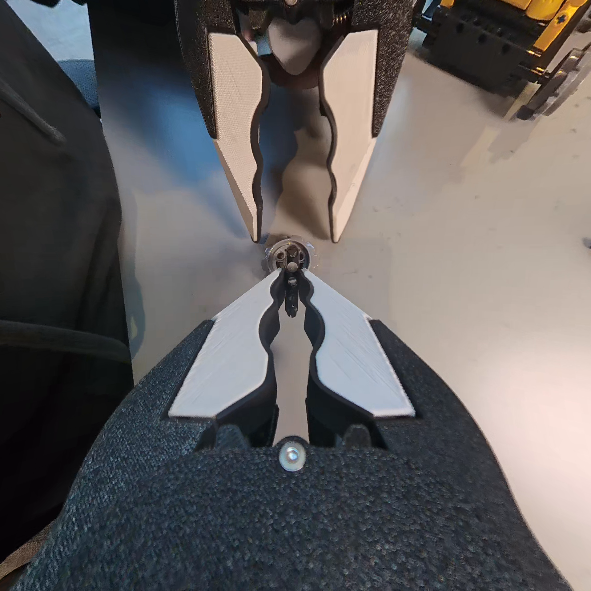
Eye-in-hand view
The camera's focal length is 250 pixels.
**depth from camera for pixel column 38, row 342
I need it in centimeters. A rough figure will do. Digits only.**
13

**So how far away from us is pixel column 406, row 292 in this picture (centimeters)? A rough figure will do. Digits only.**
17

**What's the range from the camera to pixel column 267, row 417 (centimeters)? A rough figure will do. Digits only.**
8

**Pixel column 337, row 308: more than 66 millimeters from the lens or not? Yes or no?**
Yes.

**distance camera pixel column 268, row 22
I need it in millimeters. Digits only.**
113

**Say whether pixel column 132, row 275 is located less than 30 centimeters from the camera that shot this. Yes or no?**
Yes.

